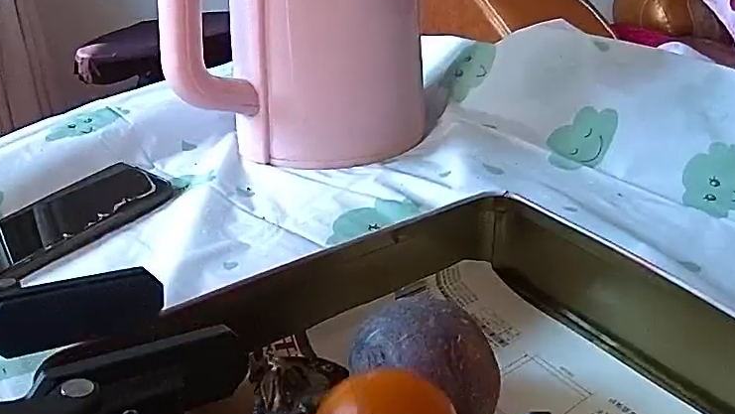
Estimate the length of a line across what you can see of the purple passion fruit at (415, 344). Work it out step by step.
Real span ≈ 4.8 cm
Opposite edges: (367, 314), (498, 397)
Span in pixels = √((498 − 367)² + (397 − 314)²) = 155 px
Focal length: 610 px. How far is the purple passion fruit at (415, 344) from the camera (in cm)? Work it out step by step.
Depth = focal length × real span / span in pixels = 610 × 4.8 / 155 = 18.9 cm
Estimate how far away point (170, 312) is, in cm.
18.7
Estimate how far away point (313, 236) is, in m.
0.31
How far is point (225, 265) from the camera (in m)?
0.29
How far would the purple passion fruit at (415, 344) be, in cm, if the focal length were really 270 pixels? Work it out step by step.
Depth = focal length × real span / span in pixels = 270 × 4.8 / 155 = 8.4 cm
